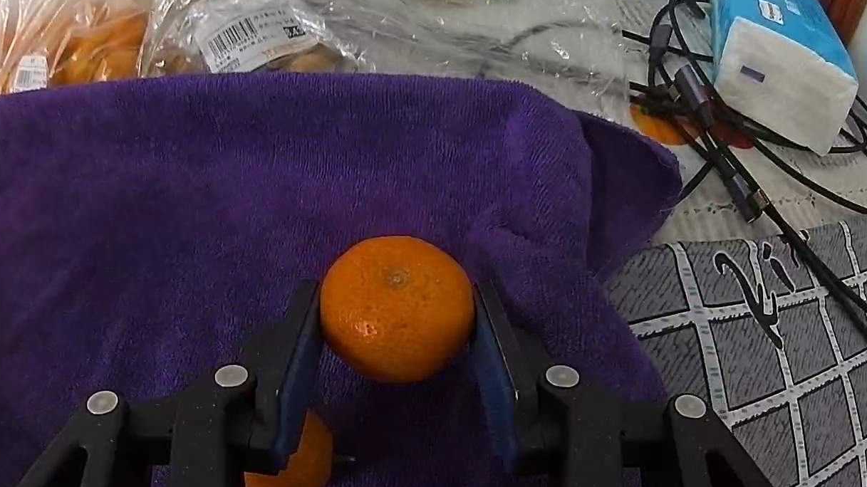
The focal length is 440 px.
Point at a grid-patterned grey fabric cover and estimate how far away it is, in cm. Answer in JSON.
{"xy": [738, 360], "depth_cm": 11.0}
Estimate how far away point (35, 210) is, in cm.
17.0
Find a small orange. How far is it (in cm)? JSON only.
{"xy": [397, 308], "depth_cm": 9.6}
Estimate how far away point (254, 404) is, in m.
0.070
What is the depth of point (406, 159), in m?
0.163
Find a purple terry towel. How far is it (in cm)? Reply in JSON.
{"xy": [144, 222], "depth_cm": 16.2}
